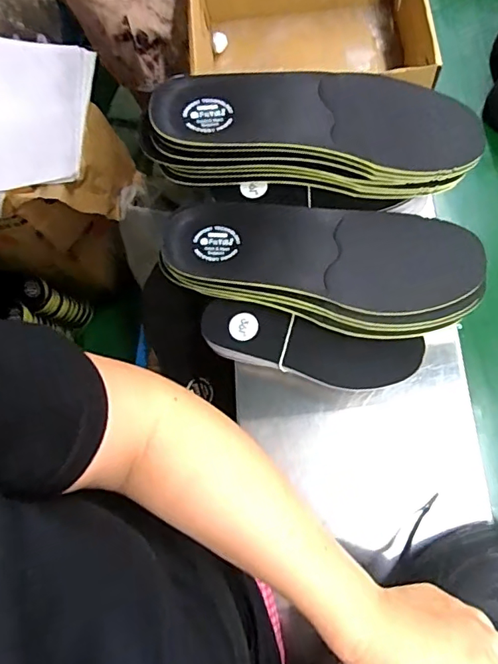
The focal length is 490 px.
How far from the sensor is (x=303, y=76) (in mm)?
425

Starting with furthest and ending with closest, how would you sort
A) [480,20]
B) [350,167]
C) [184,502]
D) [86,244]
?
[86,244] > [480,20] > [350,167] > [184,502]

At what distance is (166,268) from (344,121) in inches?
9.01

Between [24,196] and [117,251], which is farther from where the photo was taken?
[117,251]

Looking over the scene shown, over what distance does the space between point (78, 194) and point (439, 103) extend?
0.751 meters

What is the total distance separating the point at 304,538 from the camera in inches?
11.92

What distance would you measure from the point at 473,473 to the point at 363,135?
1.178 feet

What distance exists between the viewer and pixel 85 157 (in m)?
0.976

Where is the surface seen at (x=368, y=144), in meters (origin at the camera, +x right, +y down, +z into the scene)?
(0.127, -0.197, 0.488)

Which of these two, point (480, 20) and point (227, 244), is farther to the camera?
point (480, 20)

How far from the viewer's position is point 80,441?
24.7cm

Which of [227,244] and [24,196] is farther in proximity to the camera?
[24,196]

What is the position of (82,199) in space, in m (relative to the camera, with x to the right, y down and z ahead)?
(-0.322, -0.268, 1.008)

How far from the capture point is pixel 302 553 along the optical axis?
0.298 m

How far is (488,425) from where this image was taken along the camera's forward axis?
49.1cm

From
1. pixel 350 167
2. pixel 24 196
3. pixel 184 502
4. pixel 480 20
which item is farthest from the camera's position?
pixel 24 196

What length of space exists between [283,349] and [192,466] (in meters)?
0.195

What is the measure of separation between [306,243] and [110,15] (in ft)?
2.867

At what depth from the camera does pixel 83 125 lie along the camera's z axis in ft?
3.149

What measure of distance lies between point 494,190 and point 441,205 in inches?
3.32

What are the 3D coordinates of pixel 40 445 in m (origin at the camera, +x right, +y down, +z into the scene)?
(-0.085, 0.046, 0.224)

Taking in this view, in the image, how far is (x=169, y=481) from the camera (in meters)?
0.294

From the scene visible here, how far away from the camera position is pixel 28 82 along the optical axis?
0.963 metres
